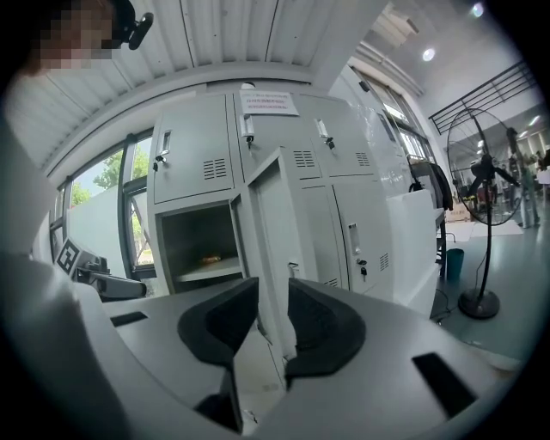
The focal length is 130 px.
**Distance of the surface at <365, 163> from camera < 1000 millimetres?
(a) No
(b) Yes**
(b)

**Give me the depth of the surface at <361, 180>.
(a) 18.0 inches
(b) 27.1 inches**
(a)

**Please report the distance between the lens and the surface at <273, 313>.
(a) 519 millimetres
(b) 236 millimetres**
(b)

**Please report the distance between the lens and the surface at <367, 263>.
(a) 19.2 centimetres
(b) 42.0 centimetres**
(b)

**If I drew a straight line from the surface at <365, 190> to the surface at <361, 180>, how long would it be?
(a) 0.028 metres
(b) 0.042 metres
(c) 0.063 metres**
(b)

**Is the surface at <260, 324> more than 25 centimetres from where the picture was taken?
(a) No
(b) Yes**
(b)

